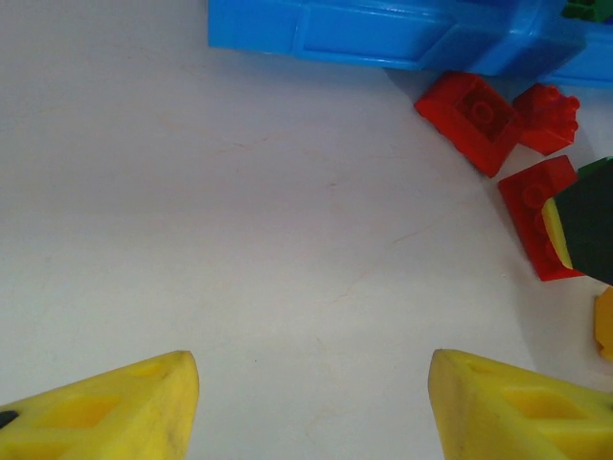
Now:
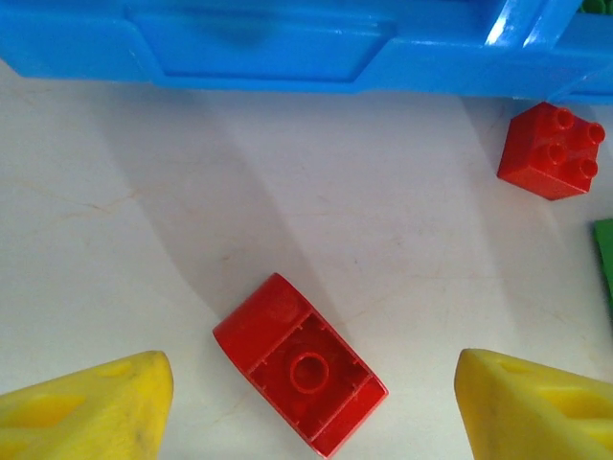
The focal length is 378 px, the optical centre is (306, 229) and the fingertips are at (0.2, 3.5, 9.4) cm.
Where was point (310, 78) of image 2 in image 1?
[391, 56]
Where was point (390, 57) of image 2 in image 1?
[447, 40]
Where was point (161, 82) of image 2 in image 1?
[298, 55]
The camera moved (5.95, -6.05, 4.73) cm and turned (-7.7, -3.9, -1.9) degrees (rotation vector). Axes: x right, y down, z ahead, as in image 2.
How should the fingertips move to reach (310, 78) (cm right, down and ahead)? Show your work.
In image 1: (391, 56)
Lens distortion: small
Corrected for the turn = (391, 56) rotated by (7.7, 3.9, 1.9) degrees = (433, -10)
Parallax in x = 433 - 310 = 123 px
Pixels from centre = 433 - 306 = 127 px
Depth = (focal length * move right - pixels from centre * move ahead) / parallax = (378 * 5.95 - 127 * 4.73) / 123 = (2249.1 - 600.71) / 123 = 1648.39 / 123 = 13.4 cm
Right of the camera = (x - centre x) * depth / focal length = (310 - 306) * 13.4 / 378 = 0.1 cm
Down from the camera = (y - centre y) * depth / focal length = (78 - 229) * 13.4 / 378 = -5.4 cm
Offset = (right, down, depth) - fingertips = (0.1, -5.4, 13.4) - (0.2, 3.5, 9.4) = (-0.1, -8.9, 4.0) cm
Between the fingers? no
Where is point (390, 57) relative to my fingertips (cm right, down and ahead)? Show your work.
In image 1: (447, 40)
Lens distortion: small
Corrected for the turn = (447, 40) rotated by (7.7, 3.9, 1.9) degrees = (498, -30)
Parallax in x = 498 - 390 = 108 px
Pixels from centre = 498 - 306 = 192 px
Depth = (focal length * move right - pixels from centre * move ahead) / parallax = (378 * 5.95 - 192 * 4.73) / 108 = (2249.1 - 908.16) / 108 = 1340.94 / 108 = 12.4 cm
Right of the camera = (x - centre x) * depth / focal length = (390 - 306) * 12.4 / 378 = 2.8 cm
Down from the camera = (y - centre y) * depth / focal length = (57 - 229) * 12.4 / 378 = -5.6 cm
Offset = (right, down, depth) - fingertips = (2.8, -5.6, 12.4) - (0.2, 3.5, 9.4) = (2.6, -9.1, 3.0) cm
Between the fingers? no
